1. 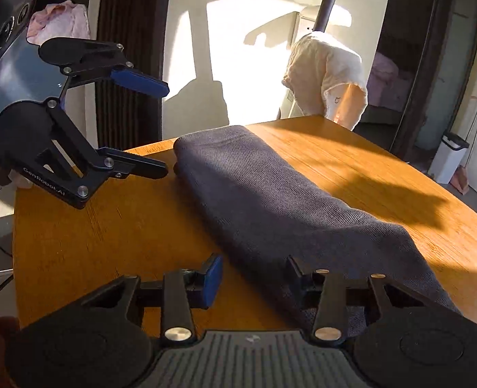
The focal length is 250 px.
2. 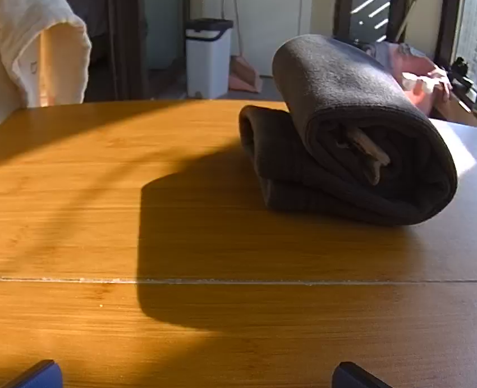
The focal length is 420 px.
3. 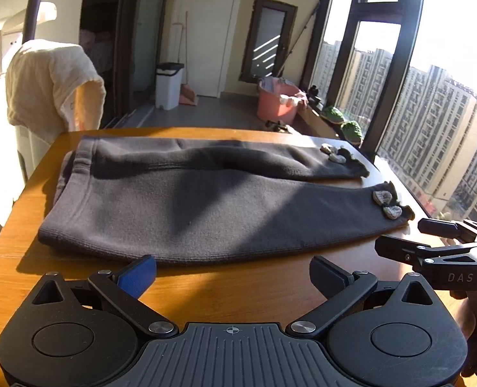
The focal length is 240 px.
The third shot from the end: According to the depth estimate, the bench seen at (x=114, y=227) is 20.1 centimeters from the camera.
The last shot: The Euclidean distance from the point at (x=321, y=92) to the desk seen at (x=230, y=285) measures 231.4 centimeters.
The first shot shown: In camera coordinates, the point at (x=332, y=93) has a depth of 45.9 centimeters.
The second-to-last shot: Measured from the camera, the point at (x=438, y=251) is 23.5 centimeters away.
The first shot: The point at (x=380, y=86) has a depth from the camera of 170.3 centimeters.
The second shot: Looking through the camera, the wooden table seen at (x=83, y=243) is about 21.8 centimeters away.
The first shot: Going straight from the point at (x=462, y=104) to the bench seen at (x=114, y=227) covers 264.9 centimeters.
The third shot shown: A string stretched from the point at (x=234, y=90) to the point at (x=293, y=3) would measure 121.7 centimeters.
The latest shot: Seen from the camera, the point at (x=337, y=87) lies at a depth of 174.2 centimeters.
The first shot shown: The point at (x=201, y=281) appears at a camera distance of 9.7 centimeters.
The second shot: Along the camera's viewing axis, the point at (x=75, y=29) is 39.9 centimeters out.
